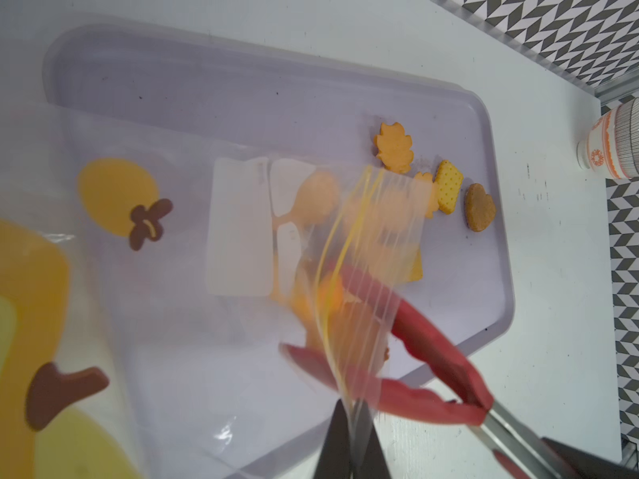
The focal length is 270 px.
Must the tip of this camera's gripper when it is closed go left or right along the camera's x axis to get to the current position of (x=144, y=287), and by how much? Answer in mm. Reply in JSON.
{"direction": "left", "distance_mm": 104}

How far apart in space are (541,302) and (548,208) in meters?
0.14

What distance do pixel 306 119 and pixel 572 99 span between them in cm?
57.3

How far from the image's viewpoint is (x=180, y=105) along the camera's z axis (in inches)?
7.02

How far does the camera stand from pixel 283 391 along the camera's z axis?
7.66 inches

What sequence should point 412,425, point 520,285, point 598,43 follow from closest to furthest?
point 412,425 < point 520,285 < point 598,43

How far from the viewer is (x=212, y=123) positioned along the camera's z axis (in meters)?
0.19

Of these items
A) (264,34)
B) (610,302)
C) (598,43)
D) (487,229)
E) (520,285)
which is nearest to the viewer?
(264,34)

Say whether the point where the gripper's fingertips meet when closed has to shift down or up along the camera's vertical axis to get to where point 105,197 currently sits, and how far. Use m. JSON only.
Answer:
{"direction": "up", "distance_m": 0.075}

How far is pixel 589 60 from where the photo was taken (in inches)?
17.55

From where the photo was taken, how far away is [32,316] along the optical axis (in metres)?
0.14

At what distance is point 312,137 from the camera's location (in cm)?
22.2

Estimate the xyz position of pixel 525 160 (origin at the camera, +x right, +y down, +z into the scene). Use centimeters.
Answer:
(30.7, -11.0, 38.9)

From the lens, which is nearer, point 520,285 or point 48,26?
point 48,26

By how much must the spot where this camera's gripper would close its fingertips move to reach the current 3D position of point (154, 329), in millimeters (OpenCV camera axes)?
(-100, -5, 66)

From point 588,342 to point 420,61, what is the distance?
1.786 ft

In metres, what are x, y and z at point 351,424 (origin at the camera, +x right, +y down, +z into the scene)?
(0.009, 0.050, 0.075)

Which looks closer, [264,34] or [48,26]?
[48,26]

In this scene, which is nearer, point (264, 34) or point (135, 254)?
point (135, 254)

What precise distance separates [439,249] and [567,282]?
0.32 meters

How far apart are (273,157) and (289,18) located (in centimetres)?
10.8

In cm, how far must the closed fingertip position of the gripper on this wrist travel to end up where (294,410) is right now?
12.6

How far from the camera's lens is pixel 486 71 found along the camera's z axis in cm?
34.8

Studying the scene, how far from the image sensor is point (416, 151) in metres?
0.28

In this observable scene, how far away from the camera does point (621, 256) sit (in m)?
0.54

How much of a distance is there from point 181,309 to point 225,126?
117mm

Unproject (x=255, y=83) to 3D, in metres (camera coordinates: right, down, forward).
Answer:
(-0.046, -0.106, 0.203)
